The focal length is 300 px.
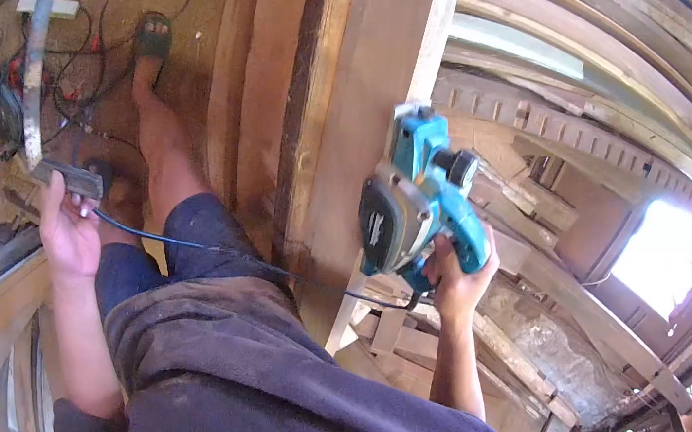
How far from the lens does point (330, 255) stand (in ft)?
1.588

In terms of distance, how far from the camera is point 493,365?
1.666 m

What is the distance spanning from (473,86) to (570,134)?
408 millimetres

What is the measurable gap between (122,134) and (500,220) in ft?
5.011

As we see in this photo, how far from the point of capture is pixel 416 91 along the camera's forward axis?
317 millimetres

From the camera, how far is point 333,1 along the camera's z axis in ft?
1.021

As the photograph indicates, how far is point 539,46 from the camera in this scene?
2.460 feet

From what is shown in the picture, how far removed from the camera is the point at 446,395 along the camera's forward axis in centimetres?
39.6

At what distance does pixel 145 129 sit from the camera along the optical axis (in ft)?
1.807

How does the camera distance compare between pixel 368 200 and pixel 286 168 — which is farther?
pixel 286 168

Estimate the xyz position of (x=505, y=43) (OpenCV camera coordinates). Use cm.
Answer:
(54.9, -57.2, 78.9)

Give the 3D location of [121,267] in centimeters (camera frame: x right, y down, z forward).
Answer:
(-43.5, 11.1, 46.1)

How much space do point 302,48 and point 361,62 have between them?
9.0 centimetres

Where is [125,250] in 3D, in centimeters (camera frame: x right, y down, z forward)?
(-45.5, 8.0, 49.7)

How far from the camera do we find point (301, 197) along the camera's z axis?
49.0 cm

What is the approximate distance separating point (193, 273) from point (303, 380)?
272mm

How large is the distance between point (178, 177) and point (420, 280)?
43.1 centimetres

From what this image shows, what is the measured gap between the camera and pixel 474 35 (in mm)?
812

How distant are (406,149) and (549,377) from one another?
2156 mm
